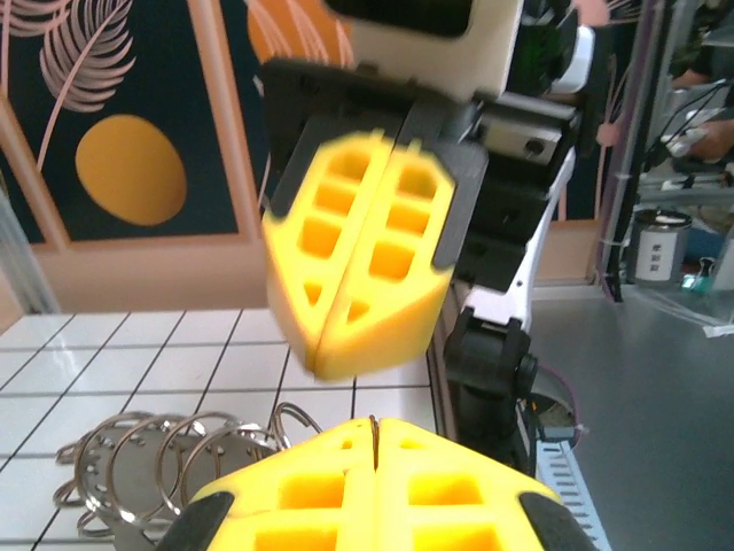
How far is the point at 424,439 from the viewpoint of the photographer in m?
0.081

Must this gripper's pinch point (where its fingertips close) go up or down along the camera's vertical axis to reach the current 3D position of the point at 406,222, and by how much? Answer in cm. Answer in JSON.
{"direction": "up", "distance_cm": 4.9}

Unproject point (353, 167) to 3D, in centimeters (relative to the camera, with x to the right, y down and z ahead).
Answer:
(-0.3, -3.1, 12.7)

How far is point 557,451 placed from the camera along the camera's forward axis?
0.488 meters

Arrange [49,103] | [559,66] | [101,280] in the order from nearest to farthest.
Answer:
[559,66] < [49,103] < [101,280]

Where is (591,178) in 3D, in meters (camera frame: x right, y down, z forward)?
(0.350, -0.154, 0.697)

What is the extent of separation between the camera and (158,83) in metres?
0.659

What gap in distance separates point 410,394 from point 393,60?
0.487 meters

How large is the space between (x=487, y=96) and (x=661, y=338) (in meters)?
0.636

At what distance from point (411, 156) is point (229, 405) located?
1.732 ft

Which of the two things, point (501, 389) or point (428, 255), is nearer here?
point (428, 255)

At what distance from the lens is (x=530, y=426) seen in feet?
1.674

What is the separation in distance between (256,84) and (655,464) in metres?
0.686

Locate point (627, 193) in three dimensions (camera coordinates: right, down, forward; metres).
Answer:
(0.396, -0.127, 0.677)

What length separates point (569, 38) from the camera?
0.249m

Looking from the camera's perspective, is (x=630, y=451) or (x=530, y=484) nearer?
(x=530, y=484)

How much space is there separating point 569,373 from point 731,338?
250 millimetres

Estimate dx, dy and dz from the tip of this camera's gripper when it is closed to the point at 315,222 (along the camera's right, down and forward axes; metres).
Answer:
(-0.014, -0.048, 0.022)

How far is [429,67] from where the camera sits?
0.138 meters

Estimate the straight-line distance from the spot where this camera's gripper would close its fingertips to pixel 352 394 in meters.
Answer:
0.502

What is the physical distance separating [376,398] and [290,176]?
48.7 cm

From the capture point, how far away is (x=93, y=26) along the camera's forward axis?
62.7cm

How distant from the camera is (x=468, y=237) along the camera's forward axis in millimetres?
166

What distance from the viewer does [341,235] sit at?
0.113 metres

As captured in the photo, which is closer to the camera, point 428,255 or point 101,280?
point 428,255

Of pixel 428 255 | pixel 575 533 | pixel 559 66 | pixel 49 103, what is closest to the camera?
pixel 575 533

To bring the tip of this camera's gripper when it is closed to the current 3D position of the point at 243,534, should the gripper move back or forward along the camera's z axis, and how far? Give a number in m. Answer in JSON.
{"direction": "back", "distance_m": 0.038}
